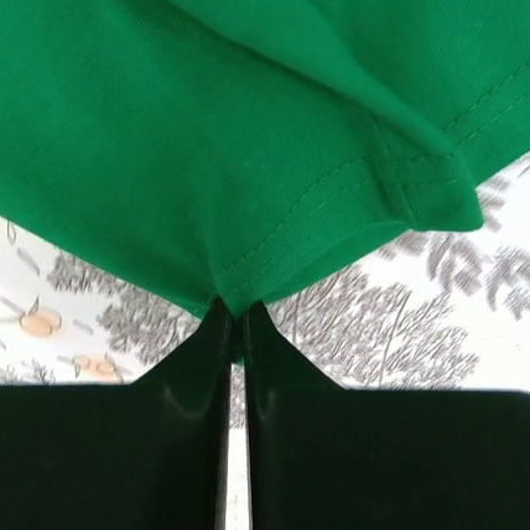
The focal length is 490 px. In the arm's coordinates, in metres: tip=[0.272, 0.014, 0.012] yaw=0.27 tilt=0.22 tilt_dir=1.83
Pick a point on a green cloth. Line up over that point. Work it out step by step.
Green cloth: at (222, 115)
Spot straight below the gripper: (238, 292)
Gap right in the picture ≈ -0.004 m
Gap up in the picture ≈ 0.060 m
Picture right, in the arm's axes = (cos(yaw), sin(yaw)) = (cos(0.27), sin(0.27)) = (0.964, 0.267)
Picture up, in the arm's axes = (-sin(yaw), cos(yaw)) = (-0.267, 0.964)
Move = gap right × picture right + gap up × picture up = -0.004 × (0.964, 0.267) + 0.060 × (-0.267, 0.964) = (-0.020, 0.057) m
Target = tip + move = (0.272, 0.014) + (-0.020, 0.057) = (0.252, 0.071) m
Distance to move = √((-0.020)² + 0.057²) = 0.060 m
Lined up to begin with (within 0.02 m)? 0.060 ≥ 0.02, so no
